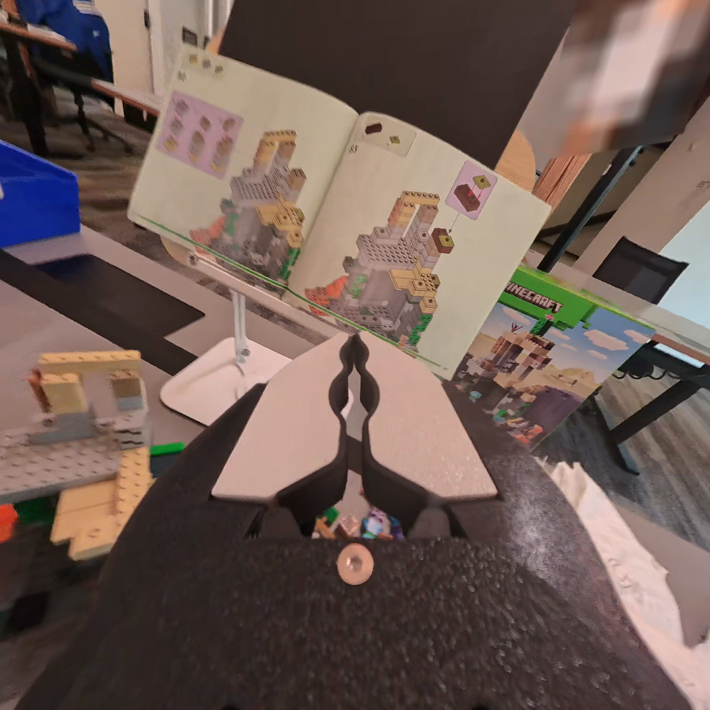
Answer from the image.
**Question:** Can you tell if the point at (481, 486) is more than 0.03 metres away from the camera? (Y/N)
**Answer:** Y.

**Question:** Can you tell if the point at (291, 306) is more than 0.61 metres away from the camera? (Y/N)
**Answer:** N.

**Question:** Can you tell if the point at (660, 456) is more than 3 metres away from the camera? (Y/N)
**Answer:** N.

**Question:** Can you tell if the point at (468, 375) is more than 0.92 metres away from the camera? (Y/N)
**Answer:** N.

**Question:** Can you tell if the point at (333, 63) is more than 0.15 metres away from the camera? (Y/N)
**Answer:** Y.

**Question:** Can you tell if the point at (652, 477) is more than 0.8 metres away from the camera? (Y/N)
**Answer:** Y.

